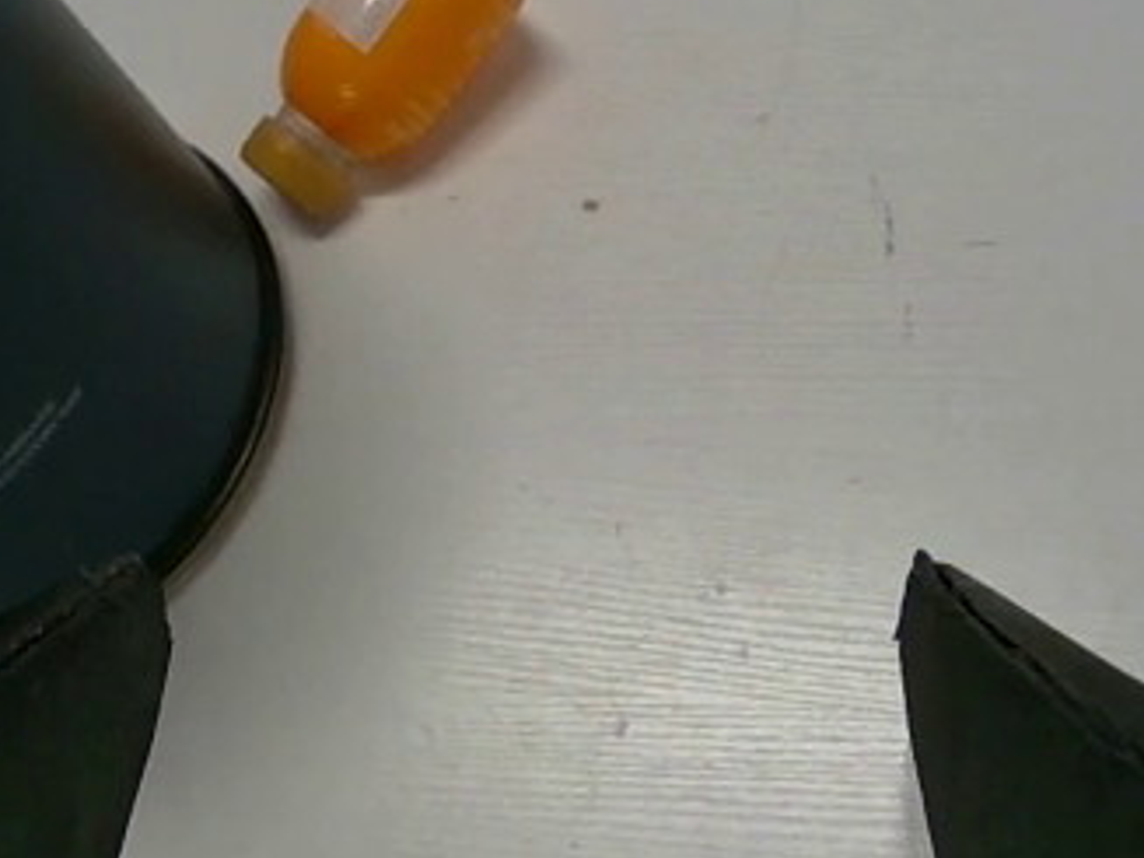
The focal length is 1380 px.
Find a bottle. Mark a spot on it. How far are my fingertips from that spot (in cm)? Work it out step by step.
Where the fingertips would meet: at (530, 594), depth ~ 14.9 cm
Bottle: at (414, 8), depth ~ 49.8 cm
Ahead = object depth - fingertip depth = 49.8 - 14.9 = 34.9 cm
Right of the fingertips ~ -5.7 cm
Down from the fingertips ~ -17.4 cm
Straight-line distance = sqrt(ahead**2 + right**2 + down**2) = sqrt(34.9**2 + (-5.7)**2 + (-17.4)**2) = 39.4 cm
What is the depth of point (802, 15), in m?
0.536
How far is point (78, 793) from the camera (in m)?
0.126
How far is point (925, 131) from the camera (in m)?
0.505
